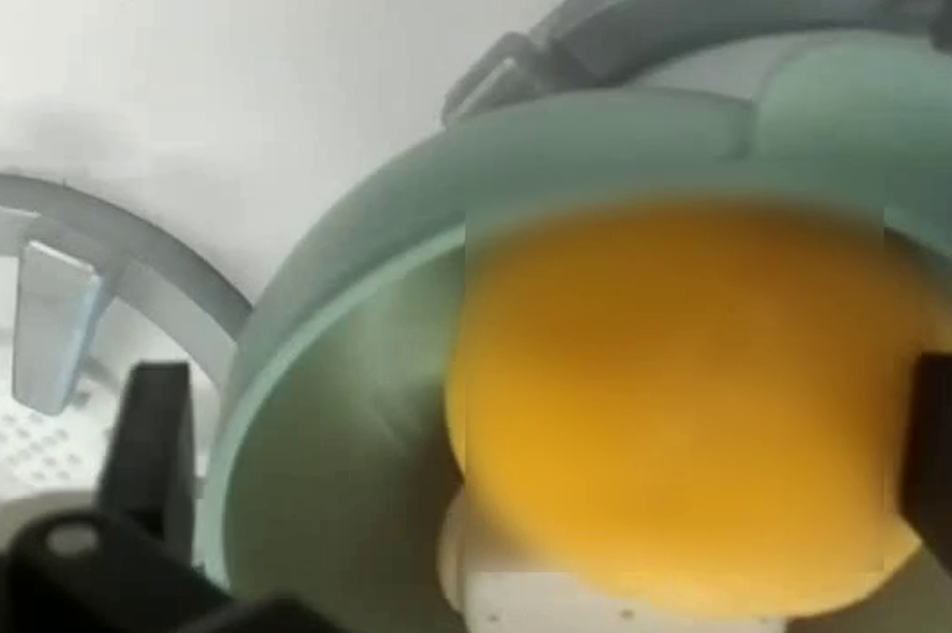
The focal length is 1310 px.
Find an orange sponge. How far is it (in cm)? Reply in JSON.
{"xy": [689, 412], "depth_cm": 15.9}
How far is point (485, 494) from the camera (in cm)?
18.4
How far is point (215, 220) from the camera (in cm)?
26.2
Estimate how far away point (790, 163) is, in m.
0.142
